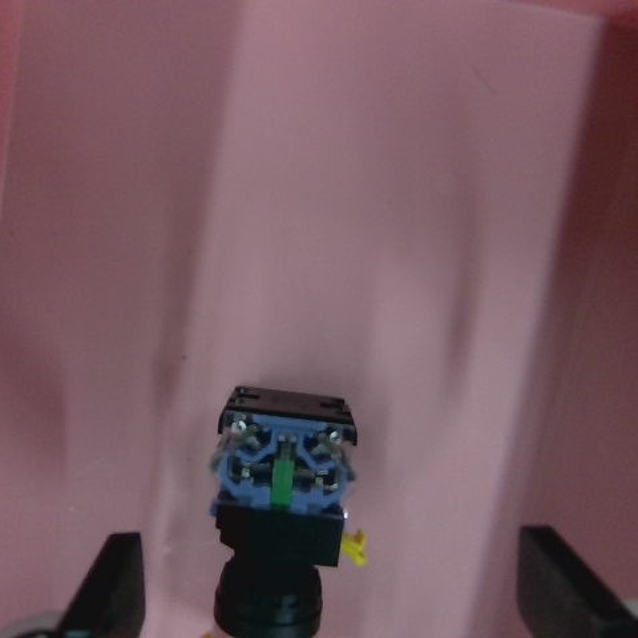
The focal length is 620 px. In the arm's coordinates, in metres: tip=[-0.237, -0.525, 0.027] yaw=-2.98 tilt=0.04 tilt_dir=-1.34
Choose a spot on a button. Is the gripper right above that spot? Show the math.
Button: at (282, 485)
Where the gripper would land: (326, 543)
Offset right in the picture ≈ -0.011 m
Offset up in the picture ≈ 0.018 m
Picture right, in the arm's axes = (cos(yaw), sin(yaw)) = (cos(-2.98), sin(-2.98)) = (-0.987, -0.161)
Picture up, in the arm's axes = (-sin(yaw), cos(yaw)) = (0.161, -0.987)
Move = offset right × picture right + offset up × picture up = -0.011 × (-0.987, -0.161) + 0.018 × (0.161, -0.987) = (0.014, -0.016) m
Target = tip + move = (-0.237, -0.525) + (0.014, -0.016) = (-0.223, -0.541) m
Distance to move = √(0.014² + (-0.016)²) = 0.021 m
Lined up (within 0.02 m)? 0.021 ≥ 0.02, so no
